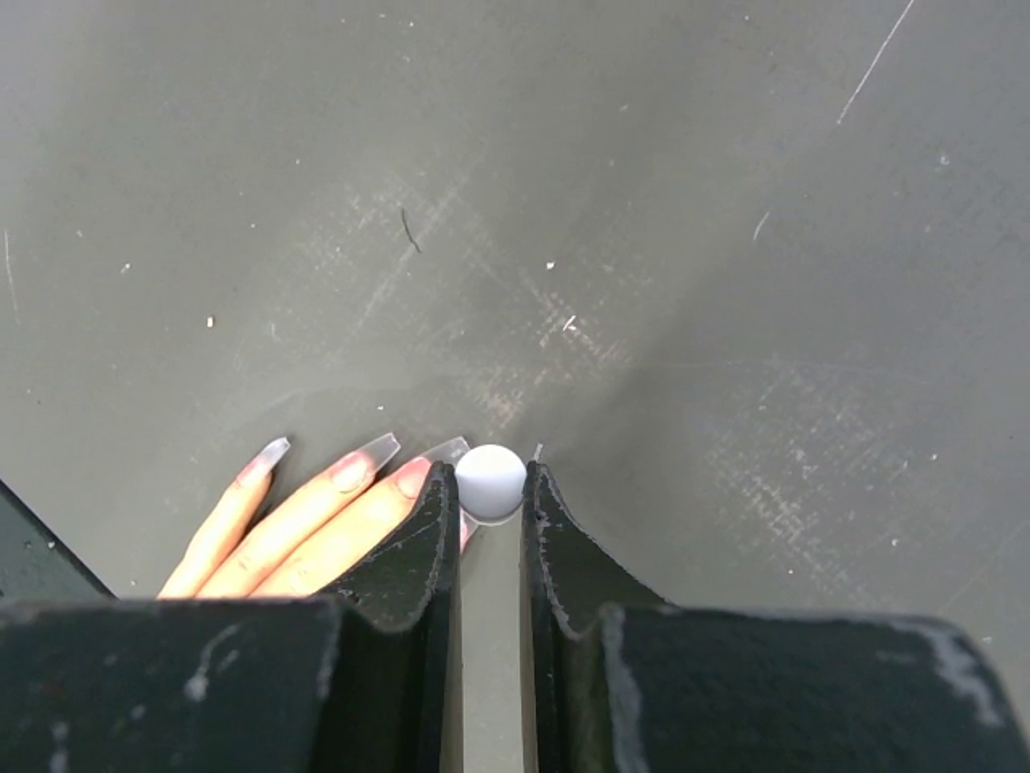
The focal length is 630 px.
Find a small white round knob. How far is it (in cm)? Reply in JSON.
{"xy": [491, 482], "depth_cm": 13.0}
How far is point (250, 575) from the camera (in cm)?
18.6
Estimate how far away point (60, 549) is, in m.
0.229
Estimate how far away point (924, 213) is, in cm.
14.8
